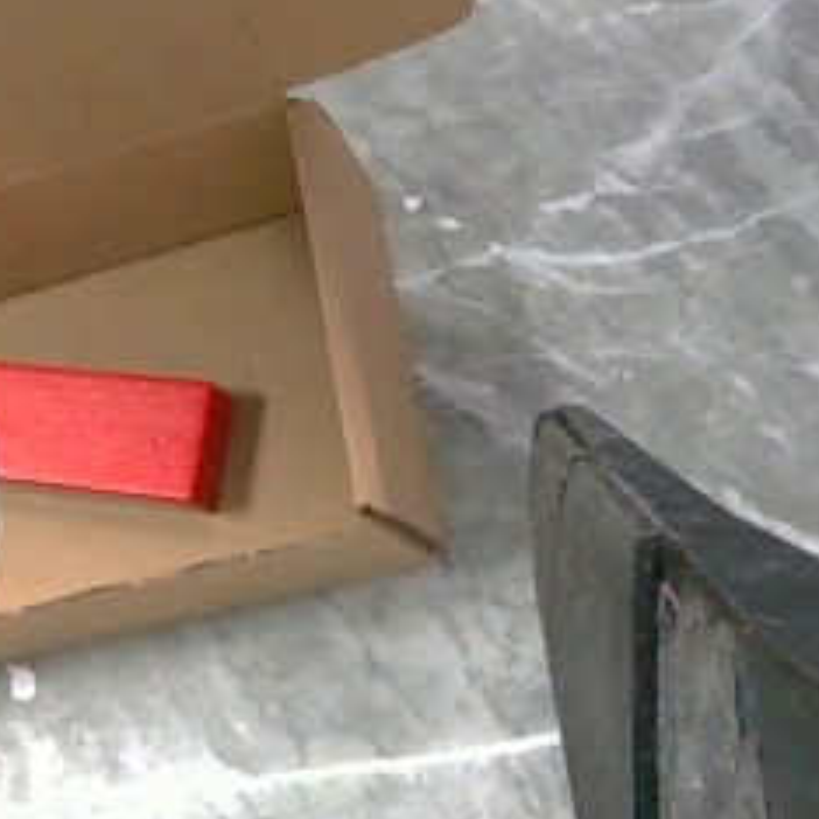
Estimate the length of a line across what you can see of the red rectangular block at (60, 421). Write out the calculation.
Real size: about 2.7 cm
Opposite edges: (52, 485), (67, 370)
Apparent size = sqrt((67 - 52)^2 + (485 - 370)^2) = 116 px
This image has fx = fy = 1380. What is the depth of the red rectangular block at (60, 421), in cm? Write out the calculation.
Depth = focal length * real size / apparent size = 1380 * 2.7 / 116 = 32.1 cm
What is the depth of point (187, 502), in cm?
30.7
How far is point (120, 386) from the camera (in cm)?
32.0
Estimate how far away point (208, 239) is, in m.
0.34
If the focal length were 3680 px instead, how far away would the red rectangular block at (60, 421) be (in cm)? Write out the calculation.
Depth = focal length * real size / apparent size = 3680 * 2.7 / 116 = 85.7 cm
